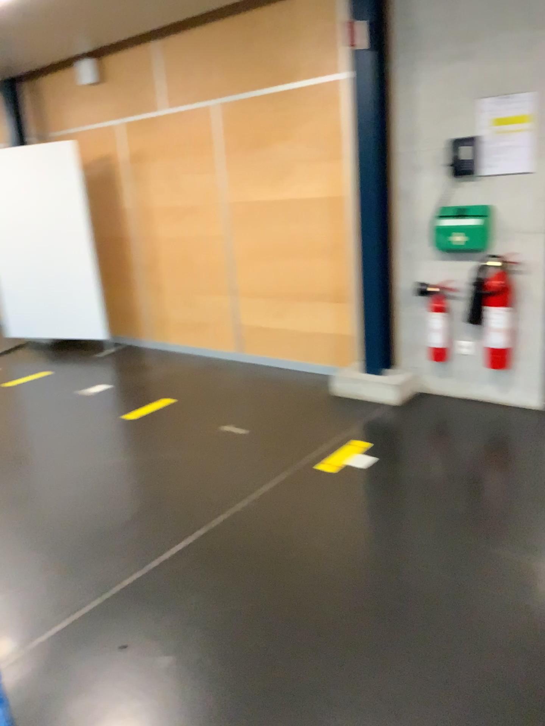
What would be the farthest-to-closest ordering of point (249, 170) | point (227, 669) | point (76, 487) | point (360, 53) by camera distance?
point (249, 170), point (360, 53), point (76, 487), point (227, 669)

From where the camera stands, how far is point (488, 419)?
11.6 ft

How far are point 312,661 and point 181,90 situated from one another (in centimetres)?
414

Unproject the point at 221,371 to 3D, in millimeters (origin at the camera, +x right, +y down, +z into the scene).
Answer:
(-400, 132, 4867)

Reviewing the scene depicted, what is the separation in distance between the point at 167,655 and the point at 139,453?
165 cm

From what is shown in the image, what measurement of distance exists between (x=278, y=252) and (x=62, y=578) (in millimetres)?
2914

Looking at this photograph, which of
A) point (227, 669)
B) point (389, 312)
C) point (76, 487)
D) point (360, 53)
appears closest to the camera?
point (227, 669)

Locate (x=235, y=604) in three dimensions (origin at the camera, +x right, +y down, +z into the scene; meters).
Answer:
(-0.13, 0.88, 2.15)

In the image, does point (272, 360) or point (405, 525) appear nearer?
point (405, 525)

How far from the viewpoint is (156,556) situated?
2.47m

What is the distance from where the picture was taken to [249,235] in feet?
15.5

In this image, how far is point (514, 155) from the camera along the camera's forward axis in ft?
11.0

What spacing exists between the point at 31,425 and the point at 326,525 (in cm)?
236

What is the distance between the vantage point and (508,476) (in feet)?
9.37

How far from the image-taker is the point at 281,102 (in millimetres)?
4305

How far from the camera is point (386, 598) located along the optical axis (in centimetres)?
212

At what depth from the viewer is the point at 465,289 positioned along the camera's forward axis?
381 cm

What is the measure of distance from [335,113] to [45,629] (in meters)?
3.42

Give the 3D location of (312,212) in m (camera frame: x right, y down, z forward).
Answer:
(0.30, -1.03, 4.38)

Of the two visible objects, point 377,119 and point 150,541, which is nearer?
point 150,541

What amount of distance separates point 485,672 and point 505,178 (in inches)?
104

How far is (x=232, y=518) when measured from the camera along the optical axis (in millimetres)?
2713

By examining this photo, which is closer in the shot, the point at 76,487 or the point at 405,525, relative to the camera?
the point at 405,525
